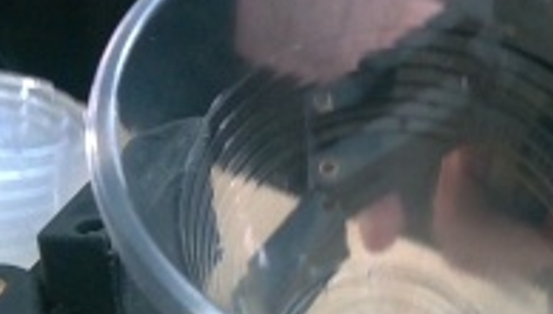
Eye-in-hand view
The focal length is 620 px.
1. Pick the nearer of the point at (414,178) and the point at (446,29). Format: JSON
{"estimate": "point at (446,29)"}
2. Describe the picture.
A close-up shows a large see-through round container with ridged sides and reflections, with another translucent container and a black part at the left.
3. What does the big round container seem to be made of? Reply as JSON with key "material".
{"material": "clear plastic"}
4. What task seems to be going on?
A clear container seems to be being handled or approached, though the exact task isn't clear.
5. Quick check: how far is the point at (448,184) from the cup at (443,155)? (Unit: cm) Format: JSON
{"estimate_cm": 0.8}
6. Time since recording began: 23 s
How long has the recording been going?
23 seconds
